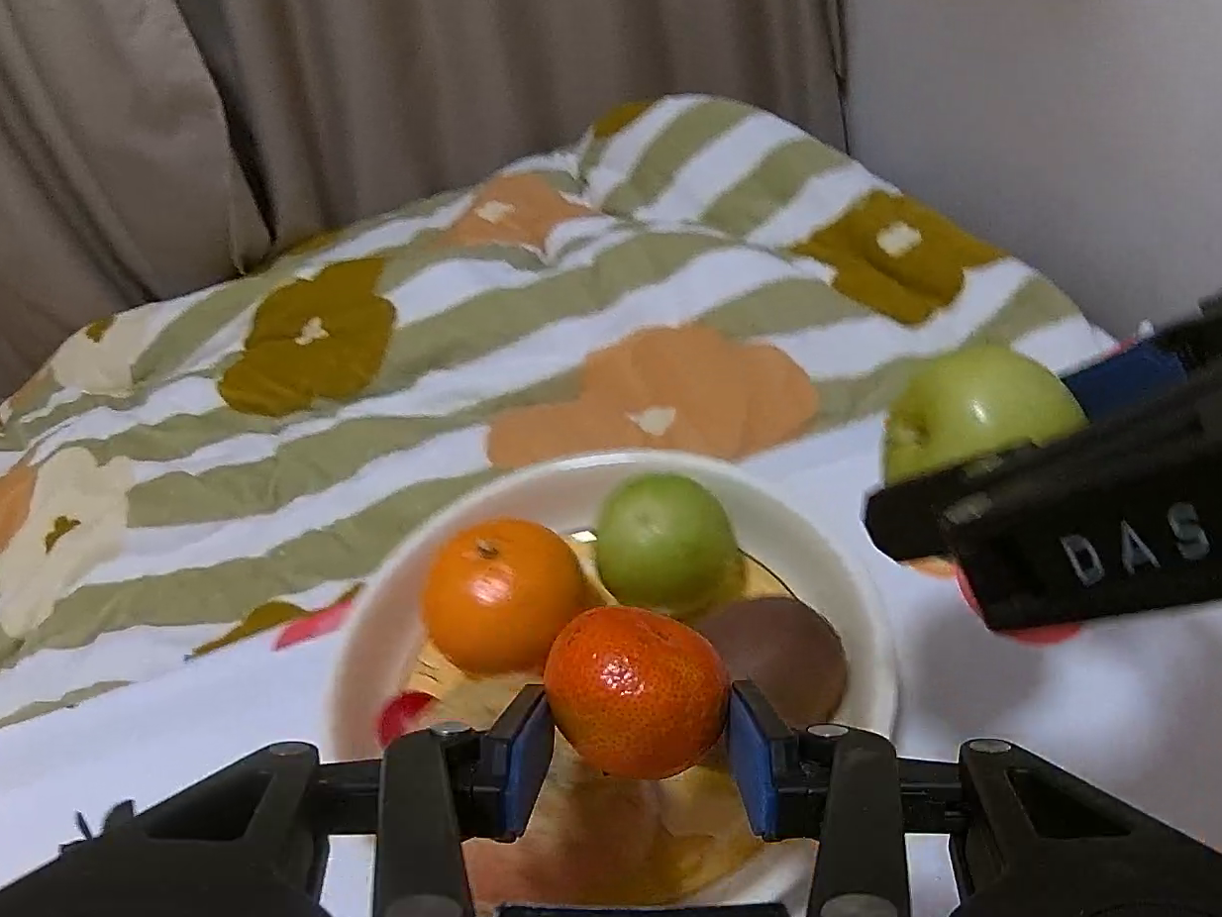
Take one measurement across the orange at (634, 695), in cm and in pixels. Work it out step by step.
Actual size ≈ 3.3 cm
Endpoints: (618, 776), (651, 612)
Size in pixels = √((651 - 618)² + (776 - 612)²) = 167 px
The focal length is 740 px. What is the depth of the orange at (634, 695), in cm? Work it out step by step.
Depth = focal length × actual size / size in pixels = 740 × 3.3 / 167 = 14.6 cm
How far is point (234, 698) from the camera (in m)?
0.30
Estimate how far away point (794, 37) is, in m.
1.08
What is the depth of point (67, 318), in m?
0.98
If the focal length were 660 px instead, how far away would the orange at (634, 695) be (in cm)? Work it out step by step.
Depth = focal length × actual size / size in pixels = 660 × 3.3 / 167 = 13.0 cm
